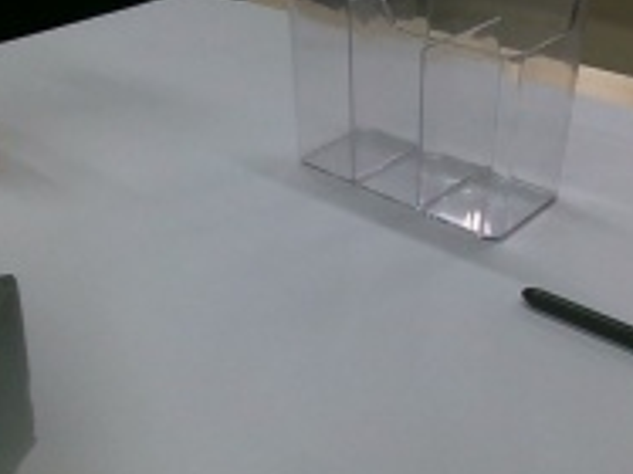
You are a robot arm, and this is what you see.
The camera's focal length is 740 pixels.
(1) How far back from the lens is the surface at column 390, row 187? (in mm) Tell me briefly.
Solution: The z-distance from the camera to the surface at column 390, row 187 is 355 millimeters.
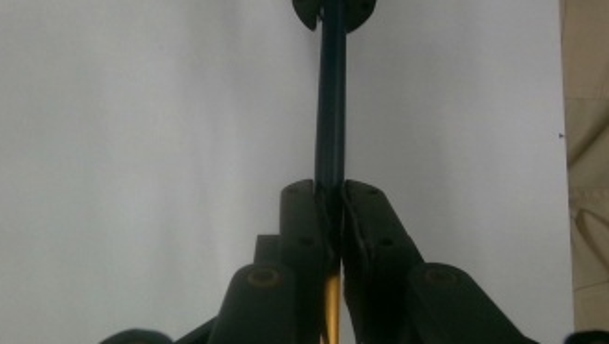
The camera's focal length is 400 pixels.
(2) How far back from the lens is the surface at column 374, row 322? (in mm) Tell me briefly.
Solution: The z-distance from the camera to the surface at column 374, row 322 is 75 millimeters.
